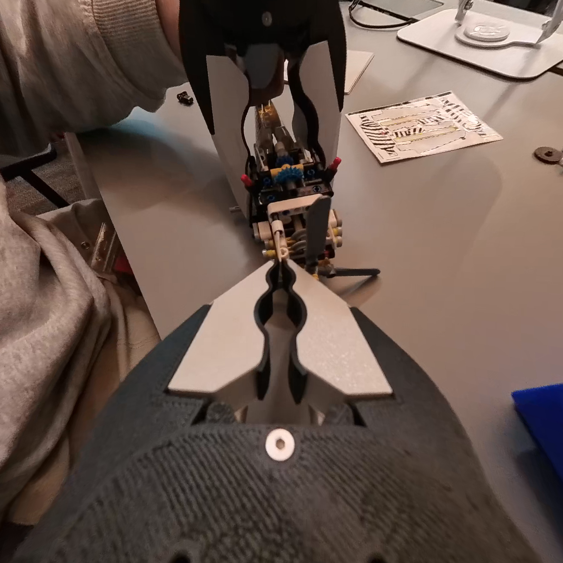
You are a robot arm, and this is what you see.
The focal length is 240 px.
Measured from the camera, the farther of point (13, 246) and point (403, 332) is point (13, 246).
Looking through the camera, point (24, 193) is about 131 centimeters away.
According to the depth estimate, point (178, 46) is 19 centimeters from the camera.
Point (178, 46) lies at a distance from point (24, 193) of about 178 centimeters.
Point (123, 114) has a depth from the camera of 27 centimeters.
